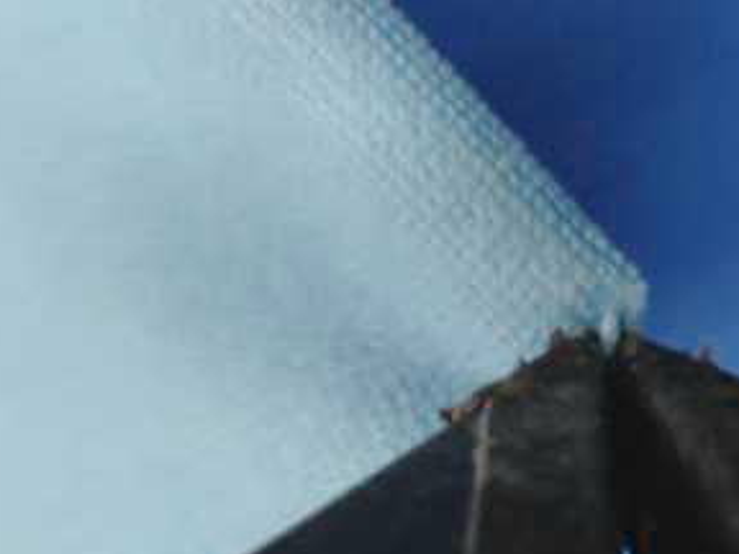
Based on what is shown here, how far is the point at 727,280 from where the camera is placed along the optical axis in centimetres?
23.0

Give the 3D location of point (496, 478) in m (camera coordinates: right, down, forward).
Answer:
(0.008, 0.013, 0.105)

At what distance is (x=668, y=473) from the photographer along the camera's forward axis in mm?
122

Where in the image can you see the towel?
(60, 314)

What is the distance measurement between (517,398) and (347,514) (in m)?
0.028

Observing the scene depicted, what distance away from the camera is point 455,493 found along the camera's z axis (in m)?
0.102

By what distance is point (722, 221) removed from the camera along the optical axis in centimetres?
23.1

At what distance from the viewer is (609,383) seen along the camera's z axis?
134 millimetres

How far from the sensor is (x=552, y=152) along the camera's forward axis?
0.231m

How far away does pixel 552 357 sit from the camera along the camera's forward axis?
137mm

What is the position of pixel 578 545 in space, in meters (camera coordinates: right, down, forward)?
(0.012, 0.015, 0.094)

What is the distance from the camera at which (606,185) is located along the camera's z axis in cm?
23.1

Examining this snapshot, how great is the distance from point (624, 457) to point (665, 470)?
1.3 cm
